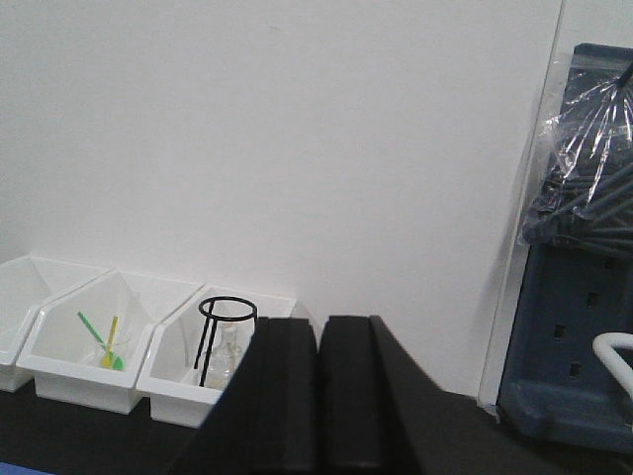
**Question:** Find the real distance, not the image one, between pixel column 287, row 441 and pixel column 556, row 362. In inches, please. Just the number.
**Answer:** 30.5

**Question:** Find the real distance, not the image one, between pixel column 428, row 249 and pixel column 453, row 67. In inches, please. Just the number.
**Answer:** 10.7

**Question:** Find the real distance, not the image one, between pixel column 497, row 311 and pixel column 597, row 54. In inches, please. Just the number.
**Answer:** 15.3

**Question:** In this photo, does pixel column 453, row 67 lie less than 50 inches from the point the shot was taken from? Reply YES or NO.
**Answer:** YES.

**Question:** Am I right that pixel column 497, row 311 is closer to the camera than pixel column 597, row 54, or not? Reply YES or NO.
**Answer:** NO.

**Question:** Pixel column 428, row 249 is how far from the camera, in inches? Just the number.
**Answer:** 29.9

